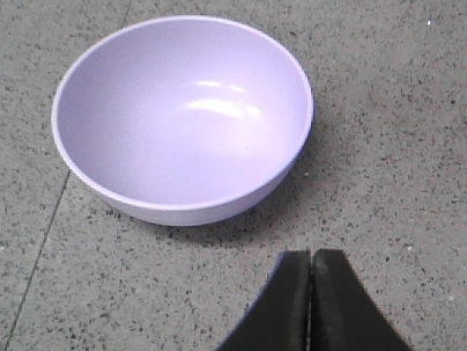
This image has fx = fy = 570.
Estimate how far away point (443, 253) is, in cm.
32.4
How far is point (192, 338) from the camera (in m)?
0.286
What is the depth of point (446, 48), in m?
0.428
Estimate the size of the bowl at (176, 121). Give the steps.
Real size ≈ 12.9 cm
Opposite edges: (52, 121), (311, 121)
Apparent size = 311 - 52 = 259 px
